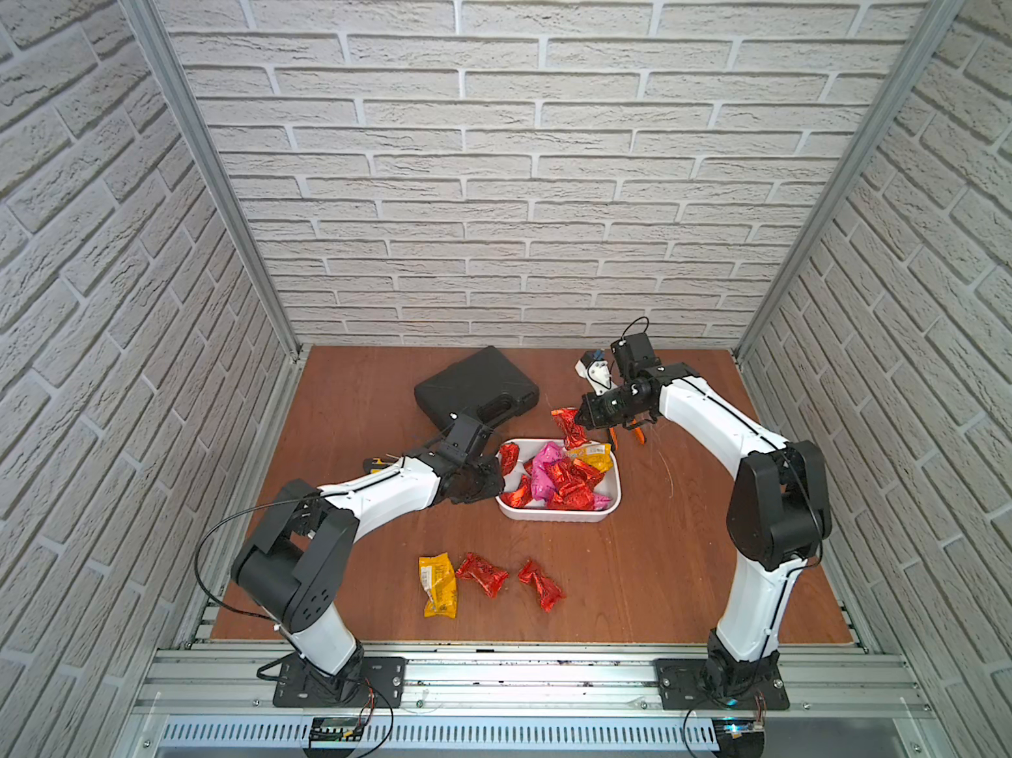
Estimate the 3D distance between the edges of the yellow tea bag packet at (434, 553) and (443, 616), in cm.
10.5
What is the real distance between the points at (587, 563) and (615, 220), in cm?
69.8
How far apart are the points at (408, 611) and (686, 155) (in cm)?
98.1
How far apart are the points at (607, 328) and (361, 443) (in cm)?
67.9
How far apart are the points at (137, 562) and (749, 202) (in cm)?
127.9
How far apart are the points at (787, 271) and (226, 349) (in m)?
1.220
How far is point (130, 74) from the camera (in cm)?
70.6
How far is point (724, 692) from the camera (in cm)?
67.3
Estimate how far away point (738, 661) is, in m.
0.642
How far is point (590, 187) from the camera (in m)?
0.938
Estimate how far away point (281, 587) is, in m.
0.461
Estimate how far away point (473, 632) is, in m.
0.806
